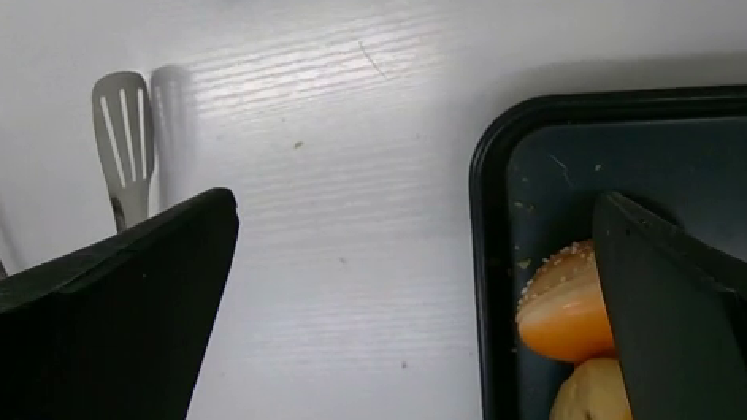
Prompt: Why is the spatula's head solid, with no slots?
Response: The spatula's head isn't solid; it has long slots cut through it.

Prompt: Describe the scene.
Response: A white surface with faint grain lines and a few small crumbs fills most of the view, with a grey slotted spatula at the left. At the right is a dark tray containing a sesame-topped bun and a pale yellowish rounded item, both partly hidden. Two black gripper fingers reach in from the left and right edges.

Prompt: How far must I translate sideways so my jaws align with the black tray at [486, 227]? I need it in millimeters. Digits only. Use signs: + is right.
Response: 28

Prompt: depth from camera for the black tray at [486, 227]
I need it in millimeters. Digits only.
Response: 278

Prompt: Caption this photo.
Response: A gripper's dark jaws hover over a white table with a slotted spatula and a dark tray holding a sesame bun.

